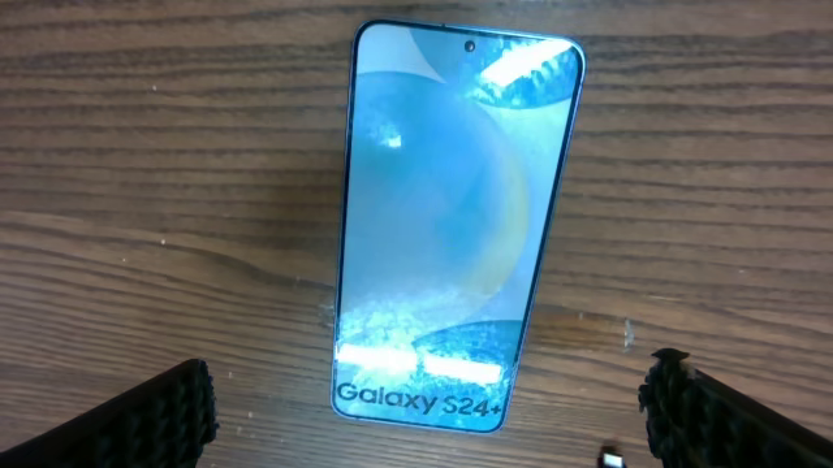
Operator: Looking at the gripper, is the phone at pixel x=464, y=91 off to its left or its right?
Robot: right
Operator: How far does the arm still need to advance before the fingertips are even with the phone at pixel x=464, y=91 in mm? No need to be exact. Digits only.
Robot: 74
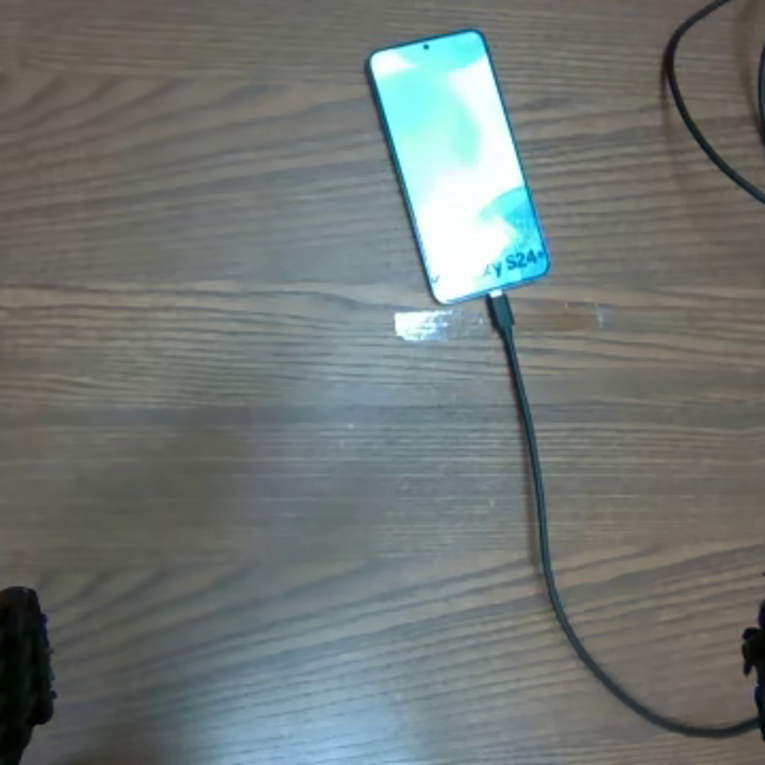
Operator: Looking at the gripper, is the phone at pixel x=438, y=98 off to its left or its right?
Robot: right
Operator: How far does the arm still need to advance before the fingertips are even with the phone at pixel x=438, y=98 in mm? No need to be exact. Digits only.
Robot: 376
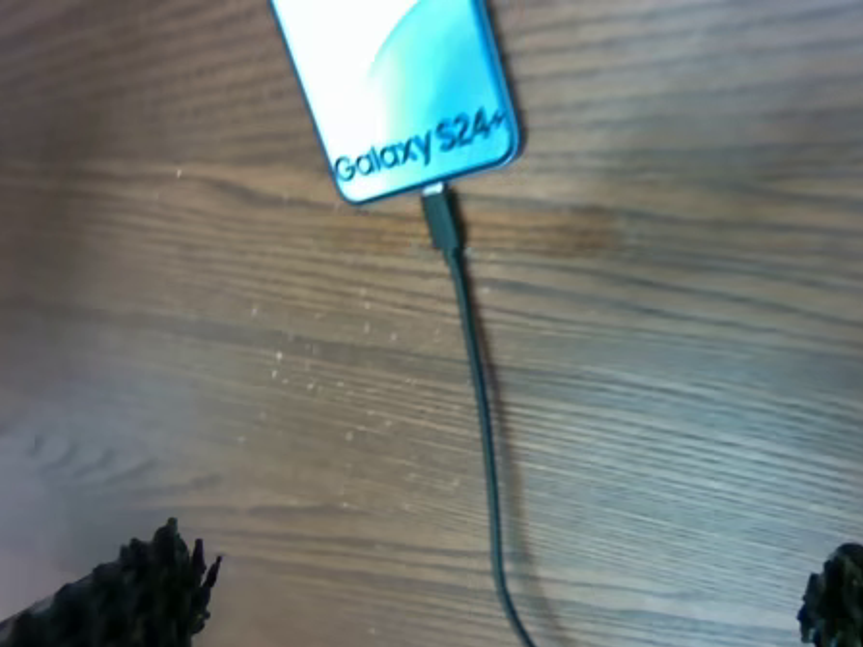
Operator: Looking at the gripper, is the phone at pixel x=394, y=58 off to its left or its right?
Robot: left
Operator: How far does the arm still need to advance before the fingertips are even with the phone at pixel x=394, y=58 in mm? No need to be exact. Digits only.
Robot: 152
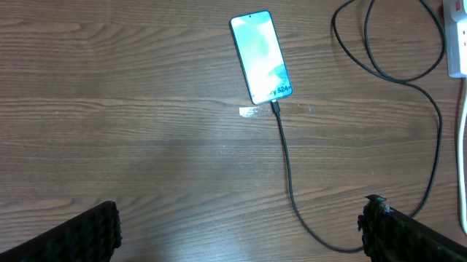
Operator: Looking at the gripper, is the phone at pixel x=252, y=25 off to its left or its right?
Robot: right
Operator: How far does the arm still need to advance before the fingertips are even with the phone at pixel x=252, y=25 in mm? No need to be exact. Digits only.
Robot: 382
